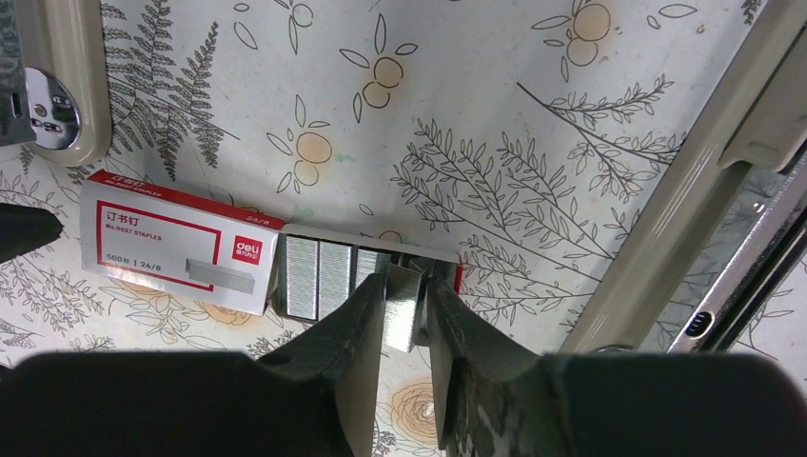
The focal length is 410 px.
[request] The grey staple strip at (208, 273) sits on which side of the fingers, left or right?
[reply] left
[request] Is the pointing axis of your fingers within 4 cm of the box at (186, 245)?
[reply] no
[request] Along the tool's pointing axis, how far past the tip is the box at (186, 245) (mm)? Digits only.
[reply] 11
